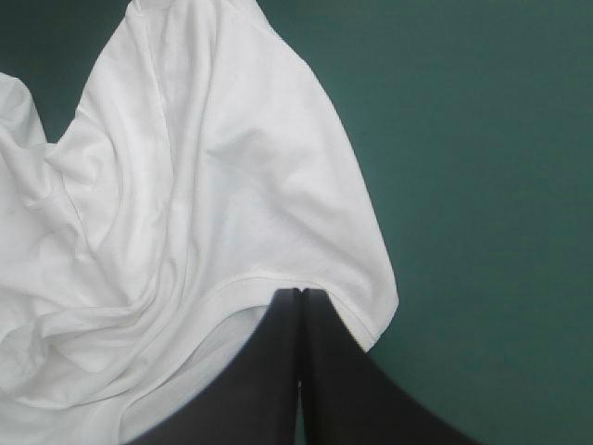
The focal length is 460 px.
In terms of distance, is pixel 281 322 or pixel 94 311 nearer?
pixel 281 322

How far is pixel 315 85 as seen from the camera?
35.1 centimetres

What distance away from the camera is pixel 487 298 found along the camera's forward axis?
30.4 centimetres

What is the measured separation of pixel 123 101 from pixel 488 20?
28.7 centimetres

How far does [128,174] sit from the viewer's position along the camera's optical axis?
1.124 ft

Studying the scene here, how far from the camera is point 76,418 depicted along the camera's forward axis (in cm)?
30.7

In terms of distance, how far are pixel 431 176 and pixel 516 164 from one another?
59 millimetres

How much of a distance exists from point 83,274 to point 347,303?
0.619 feet

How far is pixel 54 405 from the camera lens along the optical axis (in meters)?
0.309

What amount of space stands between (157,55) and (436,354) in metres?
0.302

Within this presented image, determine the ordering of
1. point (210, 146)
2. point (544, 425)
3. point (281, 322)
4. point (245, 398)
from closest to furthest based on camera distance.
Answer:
point (245, 398)
point (281, 322)
point (544, 425)
point (210, 146)

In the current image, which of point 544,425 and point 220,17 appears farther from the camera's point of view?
point 220,17

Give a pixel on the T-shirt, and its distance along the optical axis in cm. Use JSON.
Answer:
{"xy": [186, 185], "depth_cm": 33.8}

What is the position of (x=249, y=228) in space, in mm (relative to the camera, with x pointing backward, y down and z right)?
(-328, 20, -33)

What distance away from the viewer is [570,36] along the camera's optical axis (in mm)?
344

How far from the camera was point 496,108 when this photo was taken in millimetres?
335

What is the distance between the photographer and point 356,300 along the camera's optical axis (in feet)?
1.017

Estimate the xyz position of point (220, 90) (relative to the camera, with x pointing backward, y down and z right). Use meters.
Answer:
(-0.354, -0.085, -0.058)
